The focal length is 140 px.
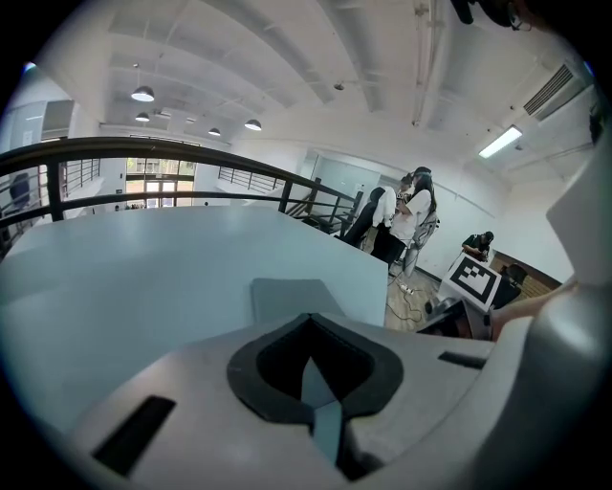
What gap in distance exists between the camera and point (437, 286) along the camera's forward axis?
112.30 inches

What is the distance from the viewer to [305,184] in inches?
54.44

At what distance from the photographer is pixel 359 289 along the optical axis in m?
0.36

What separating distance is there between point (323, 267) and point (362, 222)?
886 millimetres

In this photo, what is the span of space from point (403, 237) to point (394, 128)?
3529mm

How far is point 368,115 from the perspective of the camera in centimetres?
304.6

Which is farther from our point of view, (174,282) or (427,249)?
(427,249)

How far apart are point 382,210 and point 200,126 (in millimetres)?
7393

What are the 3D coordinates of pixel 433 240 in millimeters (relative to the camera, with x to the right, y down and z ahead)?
(3270, -48, 3038)

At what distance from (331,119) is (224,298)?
16.918 feet

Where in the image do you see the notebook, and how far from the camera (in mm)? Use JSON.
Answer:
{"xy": [291, 292], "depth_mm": 264}

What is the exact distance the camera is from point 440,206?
2788 millimetres

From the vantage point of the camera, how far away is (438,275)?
10.257 feet

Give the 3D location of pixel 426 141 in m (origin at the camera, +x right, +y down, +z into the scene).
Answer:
(2.969, -2.540, 2.546)

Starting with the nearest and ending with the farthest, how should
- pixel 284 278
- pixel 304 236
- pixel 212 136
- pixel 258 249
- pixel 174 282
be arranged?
pixel 174 282, pixel 284 278, pixel 258 249, pixel 304 236, pixel 212 136

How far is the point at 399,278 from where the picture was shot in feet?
8.54

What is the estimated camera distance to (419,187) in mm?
1231

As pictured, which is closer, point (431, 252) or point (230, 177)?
point (431, 252)
